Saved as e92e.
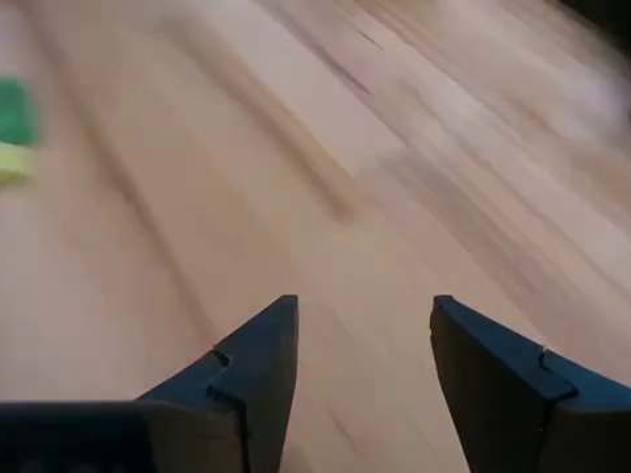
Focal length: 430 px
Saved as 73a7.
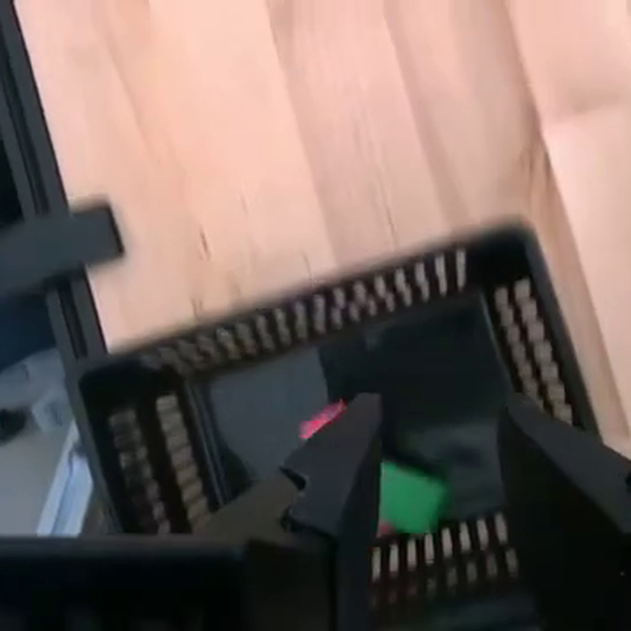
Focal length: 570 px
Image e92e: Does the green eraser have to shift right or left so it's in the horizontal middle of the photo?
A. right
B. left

A

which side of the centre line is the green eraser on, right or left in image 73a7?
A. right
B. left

A

